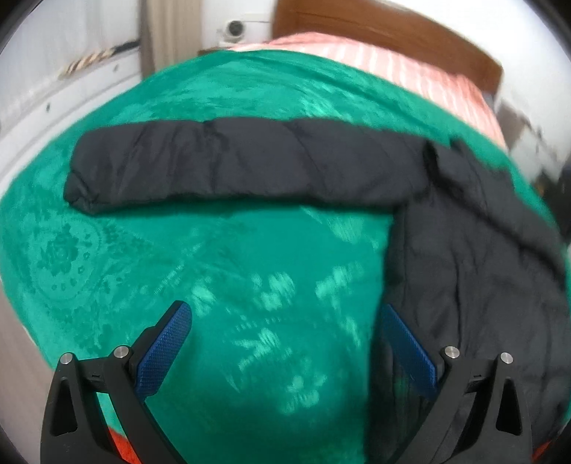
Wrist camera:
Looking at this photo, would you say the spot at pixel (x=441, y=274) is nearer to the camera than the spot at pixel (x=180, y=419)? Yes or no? No.
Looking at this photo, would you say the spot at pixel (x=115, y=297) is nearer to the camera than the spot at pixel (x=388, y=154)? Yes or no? Yes.
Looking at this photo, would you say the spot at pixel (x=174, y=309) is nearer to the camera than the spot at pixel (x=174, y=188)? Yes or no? Yes.
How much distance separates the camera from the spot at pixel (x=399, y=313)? Approximately 88mm.
